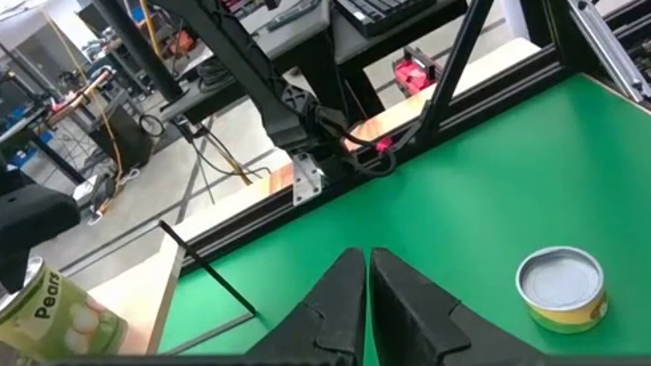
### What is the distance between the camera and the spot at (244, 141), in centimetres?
304.4

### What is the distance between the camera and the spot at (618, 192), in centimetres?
40.6

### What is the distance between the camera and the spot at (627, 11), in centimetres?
56.9

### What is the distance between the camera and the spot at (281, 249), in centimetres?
61.9

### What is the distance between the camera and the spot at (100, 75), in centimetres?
409.1

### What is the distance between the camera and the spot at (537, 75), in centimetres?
58.3

